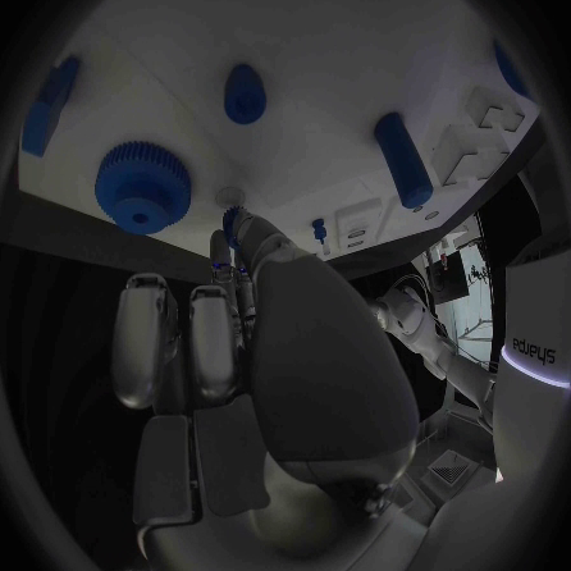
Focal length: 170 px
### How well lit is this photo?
It is quite dim, and the edges fade to black.

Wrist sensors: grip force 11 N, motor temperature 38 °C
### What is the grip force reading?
11 N

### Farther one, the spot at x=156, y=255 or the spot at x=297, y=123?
The spot at x=156, y=255.

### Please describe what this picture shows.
A grey robot hand reaches toward a white surface with several blue parts on it, including a toothed gear, with a white robot body and arm at the right.

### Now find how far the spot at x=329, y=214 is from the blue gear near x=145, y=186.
161 mm.

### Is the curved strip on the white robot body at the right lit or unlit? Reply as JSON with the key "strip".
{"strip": "lit"}

